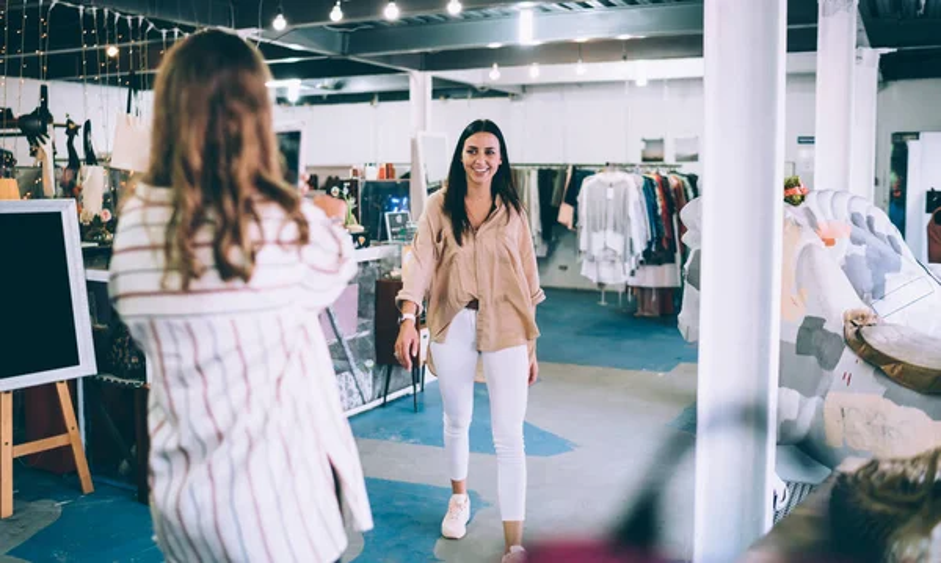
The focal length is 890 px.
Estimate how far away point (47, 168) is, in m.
5.195
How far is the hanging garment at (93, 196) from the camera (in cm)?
523.0
